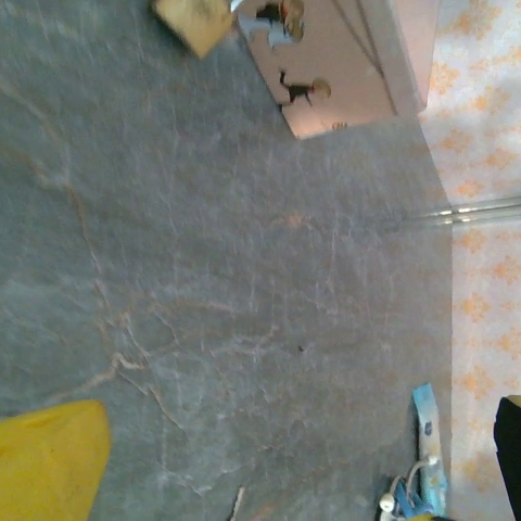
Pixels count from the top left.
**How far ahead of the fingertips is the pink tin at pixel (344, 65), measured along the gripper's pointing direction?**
7.5 in

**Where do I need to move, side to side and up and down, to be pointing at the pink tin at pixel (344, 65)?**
right 0.9 in, up 2.6 in

